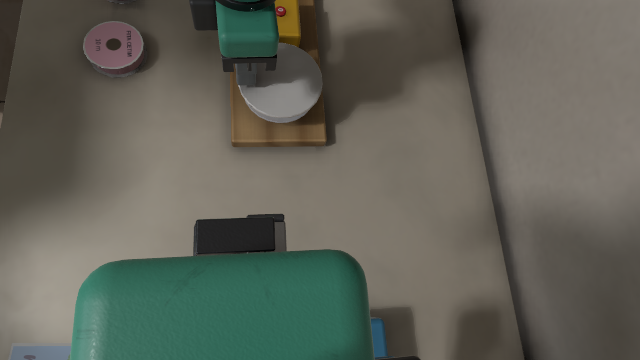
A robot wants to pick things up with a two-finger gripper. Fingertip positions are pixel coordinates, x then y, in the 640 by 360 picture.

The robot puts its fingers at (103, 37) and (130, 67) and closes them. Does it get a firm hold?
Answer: No

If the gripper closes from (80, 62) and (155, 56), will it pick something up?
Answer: Yes

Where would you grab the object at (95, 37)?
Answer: [[81, 64], [151, 40]]

